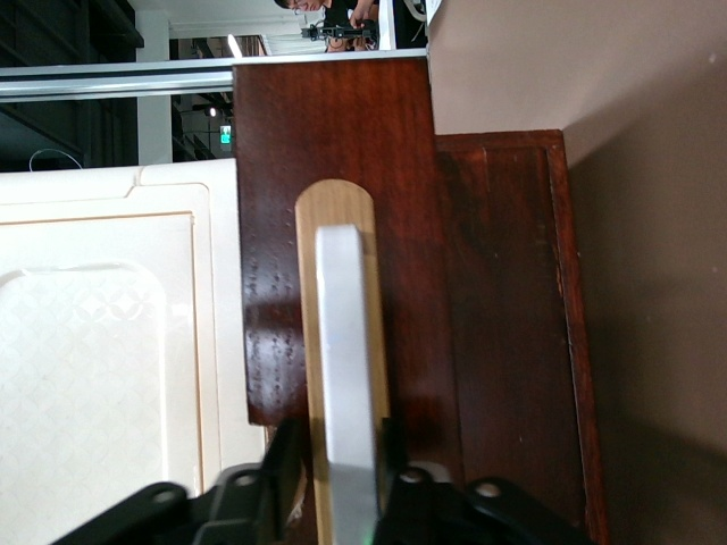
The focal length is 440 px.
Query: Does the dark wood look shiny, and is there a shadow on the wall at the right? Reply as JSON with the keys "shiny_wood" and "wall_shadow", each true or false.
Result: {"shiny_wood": true, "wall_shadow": true}
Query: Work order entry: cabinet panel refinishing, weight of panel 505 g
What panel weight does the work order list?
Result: 505 g
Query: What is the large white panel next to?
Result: It is next to the dark reddish-brown wood.
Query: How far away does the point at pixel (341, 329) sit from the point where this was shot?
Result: 14 cm
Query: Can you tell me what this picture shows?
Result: A dark gripper is at a long white bar on a pale wood strip, set against glossy dark reddish-brown wood, with a white panel on the left and a person partly visible at the top.
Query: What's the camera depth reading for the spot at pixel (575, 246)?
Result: 27 cm
